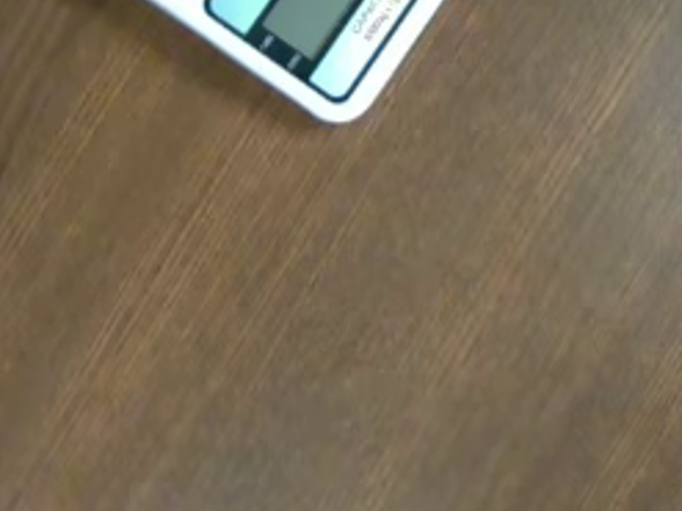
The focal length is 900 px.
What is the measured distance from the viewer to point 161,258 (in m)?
0.311

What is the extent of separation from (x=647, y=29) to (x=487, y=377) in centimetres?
13.4

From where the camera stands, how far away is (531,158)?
30.6cm

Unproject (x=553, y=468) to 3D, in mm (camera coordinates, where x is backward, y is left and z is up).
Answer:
(-313, -74, -73)

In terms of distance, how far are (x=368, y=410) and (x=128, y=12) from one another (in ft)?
0.521

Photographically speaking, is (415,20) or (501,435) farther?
(501,435)

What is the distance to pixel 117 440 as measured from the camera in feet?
1.032

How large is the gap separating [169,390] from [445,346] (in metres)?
0.095

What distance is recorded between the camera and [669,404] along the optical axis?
12.25 inches

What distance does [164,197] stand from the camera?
1.015 feet

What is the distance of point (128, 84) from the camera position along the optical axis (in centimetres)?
30.7

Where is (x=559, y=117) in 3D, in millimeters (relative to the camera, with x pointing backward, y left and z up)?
(-305, -76, 48)

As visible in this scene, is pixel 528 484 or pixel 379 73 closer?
pixel 379 73

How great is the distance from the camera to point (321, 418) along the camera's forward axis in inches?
12.33

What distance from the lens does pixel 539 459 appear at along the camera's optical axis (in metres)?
0.313

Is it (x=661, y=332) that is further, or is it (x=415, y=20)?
(x=661, y=332)

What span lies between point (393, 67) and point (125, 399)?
0.472 ft

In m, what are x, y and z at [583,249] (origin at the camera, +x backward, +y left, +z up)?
(-0.308, -0.085, 0.002)

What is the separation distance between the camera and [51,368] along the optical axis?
0.313m

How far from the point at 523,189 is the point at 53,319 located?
16.6 cm

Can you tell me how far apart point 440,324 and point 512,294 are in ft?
0.088
